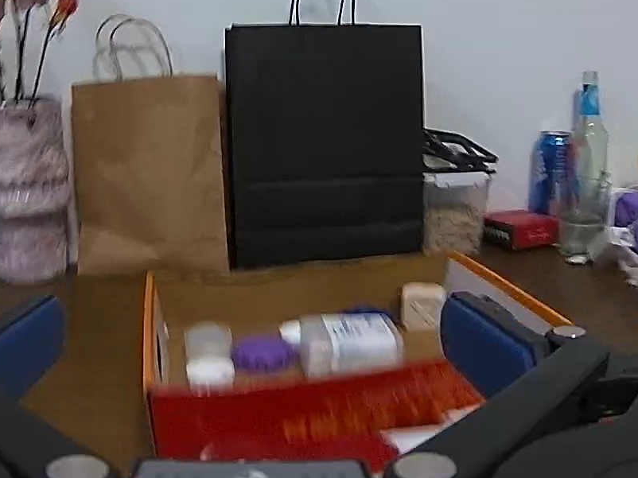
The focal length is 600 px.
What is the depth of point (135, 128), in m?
0.785
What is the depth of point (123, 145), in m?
0.787
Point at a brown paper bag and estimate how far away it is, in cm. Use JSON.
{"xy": [146, 170], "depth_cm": 78.3}
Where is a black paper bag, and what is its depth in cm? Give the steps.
Position in the image: (325, 146)
Edge pixels: (227, 113), (423, 107)
Size in the image = sqrt((423 - 227)**2 + (113 - 107)**2) = 196 px
True size ~ 25.6 cm
Depth = focal length * true size / size in the image = 600 * 25.6 / 196 = 78.4 cm
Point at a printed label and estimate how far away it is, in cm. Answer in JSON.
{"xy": [349, 341], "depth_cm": 48.2}
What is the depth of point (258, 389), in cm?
36.4
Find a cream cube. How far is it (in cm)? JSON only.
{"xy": [422, 303], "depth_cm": 57.9}
